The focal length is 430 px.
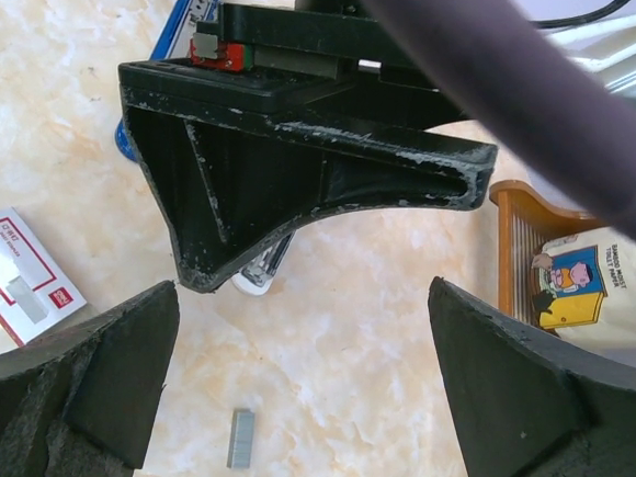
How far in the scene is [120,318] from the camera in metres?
0.104

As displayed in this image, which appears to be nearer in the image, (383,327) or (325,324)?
(325,324)

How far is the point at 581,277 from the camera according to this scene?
1.368ft

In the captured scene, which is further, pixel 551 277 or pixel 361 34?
pixel 551 277

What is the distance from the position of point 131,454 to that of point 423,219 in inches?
14.81

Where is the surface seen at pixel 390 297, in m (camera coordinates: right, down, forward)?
(0.066, 0.053, 0.390)

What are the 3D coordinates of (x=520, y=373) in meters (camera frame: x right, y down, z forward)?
(0.041, 0.027, 0.087)

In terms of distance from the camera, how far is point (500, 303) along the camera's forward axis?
418 millimetres

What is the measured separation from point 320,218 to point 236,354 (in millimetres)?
211

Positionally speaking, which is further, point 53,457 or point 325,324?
point 325,324

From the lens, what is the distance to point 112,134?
11.52 inches

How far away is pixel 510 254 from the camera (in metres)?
0.440

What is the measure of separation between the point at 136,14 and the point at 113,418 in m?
0.327

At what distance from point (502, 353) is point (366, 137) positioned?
2.23 inches

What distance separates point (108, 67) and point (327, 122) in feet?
0.879

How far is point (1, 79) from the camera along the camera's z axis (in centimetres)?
26.4

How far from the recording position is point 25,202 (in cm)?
25.4

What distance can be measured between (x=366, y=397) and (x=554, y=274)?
0.786 ft

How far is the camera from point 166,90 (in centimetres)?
11.0

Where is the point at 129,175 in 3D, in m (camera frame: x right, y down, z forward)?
(-0.129, -0.043, 0.292)

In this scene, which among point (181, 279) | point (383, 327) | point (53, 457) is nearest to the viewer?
point (53, 457)

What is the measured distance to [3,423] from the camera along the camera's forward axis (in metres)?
0.062

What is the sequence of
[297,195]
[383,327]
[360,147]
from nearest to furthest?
[360,147] → [297,195] → [383,327]
